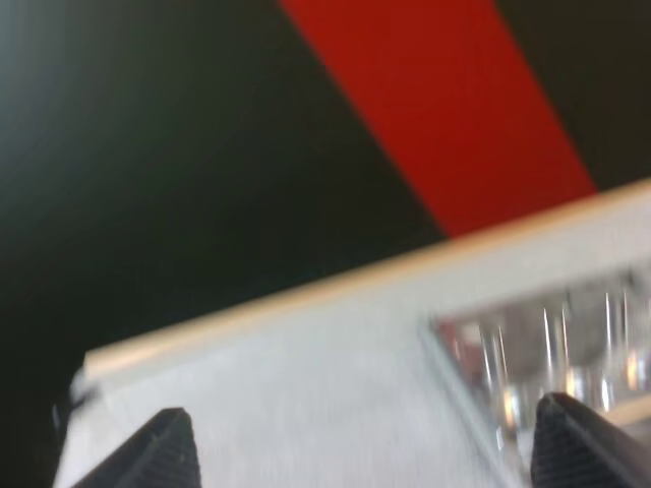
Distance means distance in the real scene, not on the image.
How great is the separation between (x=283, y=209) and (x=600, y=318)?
627 millimetres

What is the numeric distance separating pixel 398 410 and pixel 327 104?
58.5cm

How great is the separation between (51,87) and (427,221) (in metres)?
0.671

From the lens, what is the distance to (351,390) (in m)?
0.635

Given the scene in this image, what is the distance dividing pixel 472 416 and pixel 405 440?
70mm

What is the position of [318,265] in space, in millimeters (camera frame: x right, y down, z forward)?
(-36, 20, 1140)

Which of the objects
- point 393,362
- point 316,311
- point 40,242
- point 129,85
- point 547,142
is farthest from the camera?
point 547,142

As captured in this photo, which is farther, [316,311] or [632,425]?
[316,311]

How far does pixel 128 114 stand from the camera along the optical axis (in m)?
0.928

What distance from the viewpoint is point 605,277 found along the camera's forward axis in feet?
2.019

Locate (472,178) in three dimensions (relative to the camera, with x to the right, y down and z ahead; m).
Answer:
(0.252, -0.145, 1.166)

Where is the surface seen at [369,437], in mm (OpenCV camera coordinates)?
(29, 167, 570)

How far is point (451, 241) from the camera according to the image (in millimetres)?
1217

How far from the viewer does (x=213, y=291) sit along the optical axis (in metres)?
1.102

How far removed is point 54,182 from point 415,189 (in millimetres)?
605

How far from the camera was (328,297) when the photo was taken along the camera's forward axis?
32.20 inches

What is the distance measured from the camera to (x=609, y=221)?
82.6cm

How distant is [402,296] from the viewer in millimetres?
776

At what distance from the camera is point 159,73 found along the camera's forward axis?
0.916 metres

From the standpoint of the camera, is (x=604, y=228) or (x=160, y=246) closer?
(x=604, y=228)

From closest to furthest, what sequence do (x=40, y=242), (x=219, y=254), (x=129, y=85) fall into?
(x=129, y=85), (x=40, y=242), (x=219, y=254)

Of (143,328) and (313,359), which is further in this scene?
(143,328)

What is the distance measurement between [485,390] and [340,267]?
66.3 centimetres
